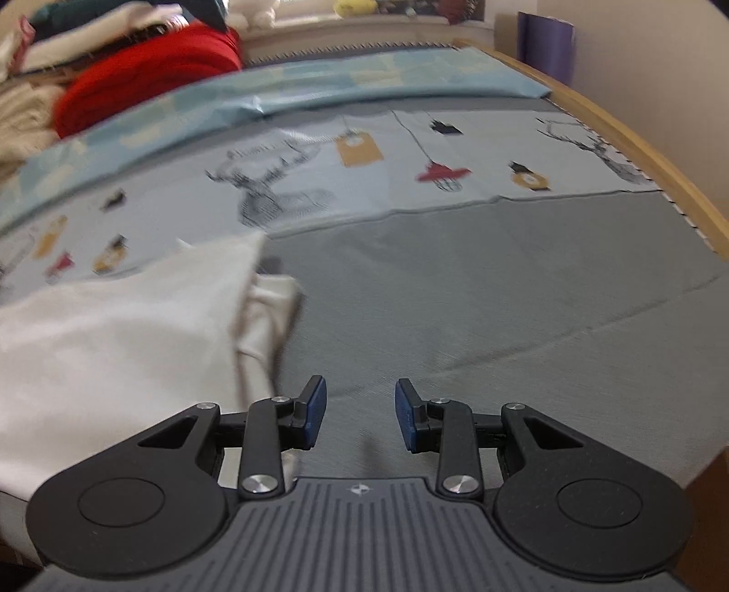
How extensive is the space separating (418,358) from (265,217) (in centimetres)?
25.3

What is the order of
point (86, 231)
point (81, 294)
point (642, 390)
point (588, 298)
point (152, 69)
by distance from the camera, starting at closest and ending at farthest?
point (642, 390) → point (588, 298) → point (81, 294) → point (86, 231) → point (152, 69)

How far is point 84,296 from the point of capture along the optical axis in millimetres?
328

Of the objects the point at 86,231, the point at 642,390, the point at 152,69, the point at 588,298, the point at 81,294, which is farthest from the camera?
the point at 152,69

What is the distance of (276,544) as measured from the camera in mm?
42

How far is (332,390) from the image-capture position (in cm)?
25.5

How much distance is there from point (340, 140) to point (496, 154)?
0.250 meters

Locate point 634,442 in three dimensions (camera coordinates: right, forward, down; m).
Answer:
(0.228, 0.197, 0.113)

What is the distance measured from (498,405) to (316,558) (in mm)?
228

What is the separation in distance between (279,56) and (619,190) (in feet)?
4.064

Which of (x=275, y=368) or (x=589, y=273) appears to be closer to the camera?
(x=275, y=368)

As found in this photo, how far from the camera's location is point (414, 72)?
28.42 inches

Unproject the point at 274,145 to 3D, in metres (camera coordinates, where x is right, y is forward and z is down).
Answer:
(-0.143, 0.519, -0.269)

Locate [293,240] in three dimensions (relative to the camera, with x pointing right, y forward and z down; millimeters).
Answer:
(-72, 365, -72)

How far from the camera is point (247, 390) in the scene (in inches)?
9.24

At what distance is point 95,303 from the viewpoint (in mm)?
317

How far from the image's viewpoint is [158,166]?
54.2 cm

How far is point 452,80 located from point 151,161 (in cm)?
71.3

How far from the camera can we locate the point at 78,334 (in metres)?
0.287

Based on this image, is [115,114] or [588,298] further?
[115,114]

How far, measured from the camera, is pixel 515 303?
0.293 metres

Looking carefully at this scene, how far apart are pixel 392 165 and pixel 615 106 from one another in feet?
3.180
